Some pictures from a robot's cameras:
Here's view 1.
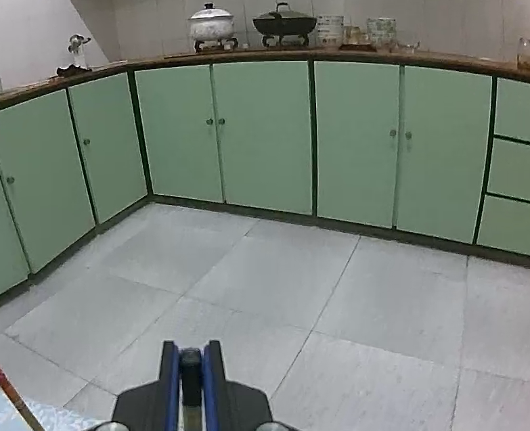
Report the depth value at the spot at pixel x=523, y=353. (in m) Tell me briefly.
The spot at pixel x=523, y=353 sits about 1.10 metres away.
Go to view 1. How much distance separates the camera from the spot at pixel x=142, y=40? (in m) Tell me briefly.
It's 2.44 metres away.
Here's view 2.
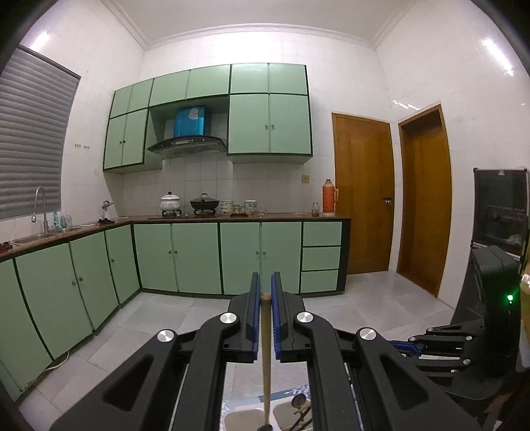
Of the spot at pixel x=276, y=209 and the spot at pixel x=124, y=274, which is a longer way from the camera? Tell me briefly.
The more distant is the spot at pixel x=276, y=209.
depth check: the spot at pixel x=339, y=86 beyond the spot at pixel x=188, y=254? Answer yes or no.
yes
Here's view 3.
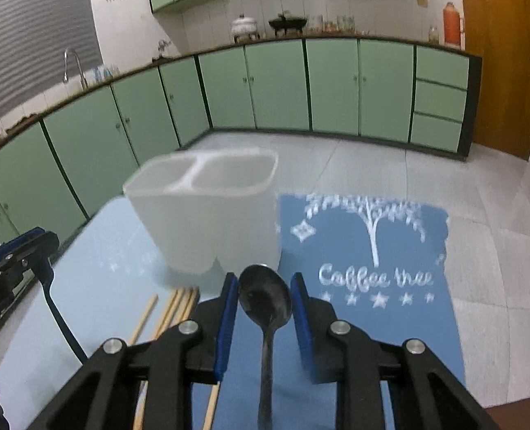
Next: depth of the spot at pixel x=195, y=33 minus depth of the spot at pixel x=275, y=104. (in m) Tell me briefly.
Roughly 0.32 metres farther from the camera.
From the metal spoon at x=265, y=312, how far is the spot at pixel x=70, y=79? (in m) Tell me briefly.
Somewhere around 2.14 metres.
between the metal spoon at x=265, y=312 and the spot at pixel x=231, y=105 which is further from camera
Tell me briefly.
The spot at pixel x=231, y=105 is further.
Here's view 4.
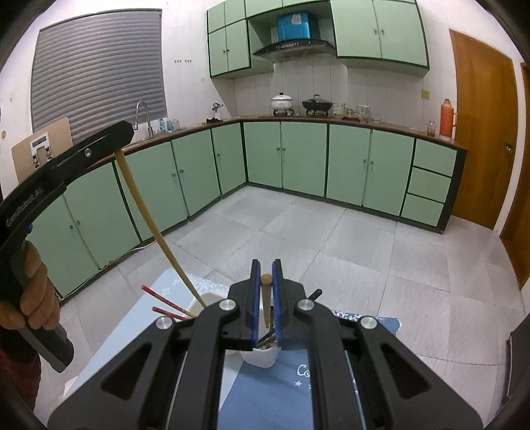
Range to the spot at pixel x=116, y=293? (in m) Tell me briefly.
Roughly 1.02 metres from the viewpoint.
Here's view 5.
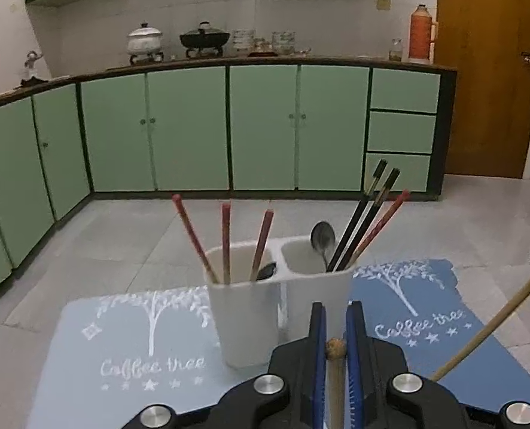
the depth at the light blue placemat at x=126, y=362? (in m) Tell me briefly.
It's 0.40 metres away.
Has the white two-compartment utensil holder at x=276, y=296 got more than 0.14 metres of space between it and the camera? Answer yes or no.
yes
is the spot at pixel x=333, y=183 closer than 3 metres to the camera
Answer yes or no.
yes
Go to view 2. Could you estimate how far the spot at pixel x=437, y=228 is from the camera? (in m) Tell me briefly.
I'd say 1.66 metres.
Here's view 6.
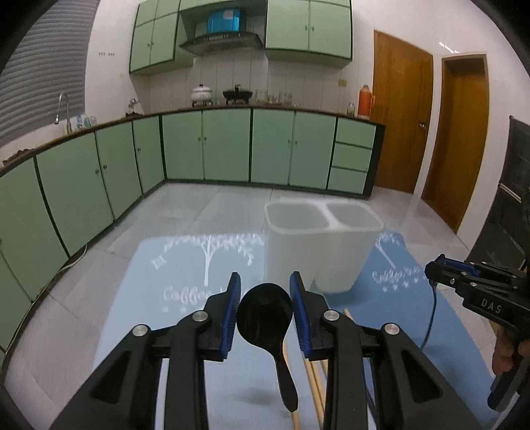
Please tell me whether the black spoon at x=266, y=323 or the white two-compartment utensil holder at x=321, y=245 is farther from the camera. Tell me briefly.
Looks like the white two-compartment utensil holder.
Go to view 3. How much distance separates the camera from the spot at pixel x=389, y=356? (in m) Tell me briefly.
I'd say 0.06 metres.
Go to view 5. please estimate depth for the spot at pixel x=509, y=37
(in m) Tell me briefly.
Maybe 1.92 metres.
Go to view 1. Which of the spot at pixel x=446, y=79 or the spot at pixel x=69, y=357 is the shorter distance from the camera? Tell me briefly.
Going with the spot at pixel x=69, y=357.
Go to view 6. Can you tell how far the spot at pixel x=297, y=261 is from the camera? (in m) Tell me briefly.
Somewhere near 0.23 metres.
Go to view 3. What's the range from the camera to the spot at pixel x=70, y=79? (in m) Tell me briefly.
I'd estimate 1.25 metres.
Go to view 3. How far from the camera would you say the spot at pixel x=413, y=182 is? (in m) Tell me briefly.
Close to 1.22 metres.
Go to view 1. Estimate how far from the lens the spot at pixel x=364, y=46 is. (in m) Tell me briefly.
Looks like 1.61 metres.
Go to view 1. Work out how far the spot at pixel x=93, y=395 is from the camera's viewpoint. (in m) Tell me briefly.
It's about 1.02 metres away.
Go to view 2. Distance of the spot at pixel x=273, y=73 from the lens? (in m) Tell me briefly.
Close to 1.63 metres.
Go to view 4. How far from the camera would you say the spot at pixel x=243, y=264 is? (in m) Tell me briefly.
I'd estimate 1.26 metres.
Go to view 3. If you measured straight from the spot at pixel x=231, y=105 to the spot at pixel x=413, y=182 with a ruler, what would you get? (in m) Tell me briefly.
approx 1.51 metres
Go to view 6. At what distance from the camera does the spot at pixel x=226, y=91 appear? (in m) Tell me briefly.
About 1.62 metres.
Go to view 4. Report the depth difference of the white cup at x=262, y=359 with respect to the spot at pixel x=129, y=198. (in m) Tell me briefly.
Around -0.97 metres, I think.
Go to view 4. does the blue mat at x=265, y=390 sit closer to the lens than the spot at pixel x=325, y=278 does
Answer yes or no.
yes
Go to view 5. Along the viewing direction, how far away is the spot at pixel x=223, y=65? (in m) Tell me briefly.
1.77 metres.
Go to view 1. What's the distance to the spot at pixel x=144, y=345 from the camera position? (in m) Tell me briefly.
1.22 metres or so.
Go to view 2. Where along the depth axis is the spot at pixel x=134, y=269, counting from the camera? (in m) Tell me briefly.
1.74 metres from the camera.
